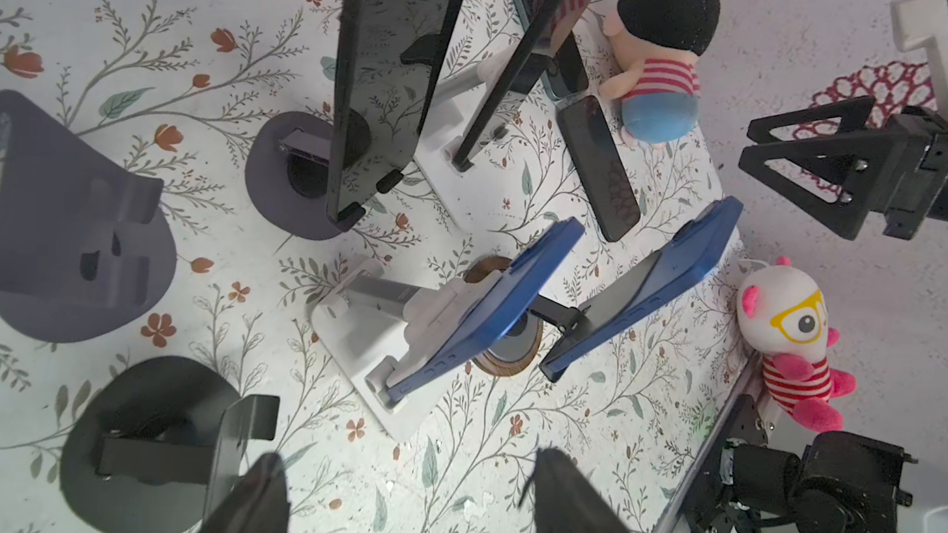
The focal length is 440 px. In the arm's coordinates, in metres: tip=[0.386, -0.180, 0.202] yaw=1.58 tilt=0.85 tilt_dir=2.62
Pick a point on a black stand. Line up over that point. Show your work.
Black stand: pixel (165, 429)
Going straight down, the gripper lands at: (257, 396)
Error right in the picture ≈ -0.040 m
Error up in the picture ≈ -0.015 m
Picture right, in the arm's axes = (cos(yaw), sin(yaw)) = (cos(1.58), sin(1.58)) = (-0.009, 1.000)
Picture up, in the arm's axes = (-sin(yaw), cos(yaw)) = (-1.000, -0.009)
Move = error right * picture right + error up * picture up = -0.040 * (-0.009, 1.000) + (-0.015) * (-1.000, -0.009) = (0.015, -0.040) m
Goal = tip + move = (0.386, -0.180) + (0.015, -0.040) = (0.401, -0.220) m
Distance to move = sqrt(0.015^2 + (-0.040)^2) = 0.043 m
Already lined up (within 0.02 m)? 0.043 >= 0.02, so no
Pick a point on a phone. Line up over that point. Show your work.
Phone: pixel (582, 122)
Going straight down, the gripper lands at: (257, 396)
Error right in the picture ≈ 0.325 m
Error up in the picture ≈ 0.239 m
Picture right, in the arm's axes = (cos(yaw), sin(yaw)) = (cos(1.58), sin(1.58)) = (-0.009, 1.000)
Picture up, in the arm's axes = (-sin(yaw), cos(yaw)) = (-1.000, -0.009)
Move = error right * picture right + error up * picture up = 0.325 * (-0.009, 1.000) + 0.239 * (-1.000, -0.009) = (-0.242, 0.323) m
Goal = tip + move = (0.386, -0.180) + (-0.242, 0.323) = (0.144, 0.143) m
Distance to move = sqrt((-0.242)^2 + 0.323^2) = 0.404 m
Already lined up (within 0.02 m)? 0.404 >= 0.02, so no
